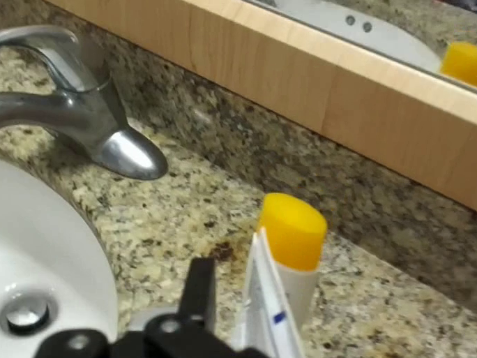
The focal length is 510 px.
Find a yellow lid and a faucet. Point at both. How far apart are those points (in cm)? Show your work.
Yellow lid: at (293, 222), depth ~ 25.2 cm
Faucet: at (79, 112), depth ~ 41.7 cm
Gap across the image ~ 18.7 cm
Depth gap = 41.7 - 25.2 = 16.5 cm
Straight-line distance = sqrt(gap across the image**2 + depth gap**2) = sqrt(18.7**2 + 16.5**2) = 24.9 cm
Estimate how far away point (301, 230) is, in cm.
25.0
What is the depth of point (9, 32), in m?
0.351
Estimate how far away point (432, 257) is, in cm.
37.5
